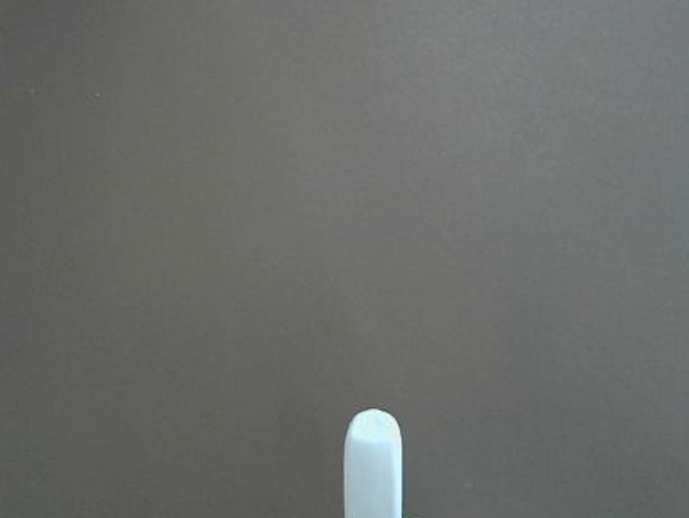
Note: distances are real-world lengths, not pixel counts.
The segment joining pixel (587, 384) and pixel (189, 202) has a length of 18.4 centimetres.
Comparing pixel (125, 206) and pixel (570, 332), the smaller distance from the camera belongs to pixel (570, 332).
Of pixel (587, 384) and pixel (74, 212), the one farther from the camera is pixel (74, 212).
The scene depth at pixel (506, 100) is 34.3 centimetres.
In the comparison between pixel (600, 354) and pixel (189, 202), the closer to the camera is pixel (600, 354).
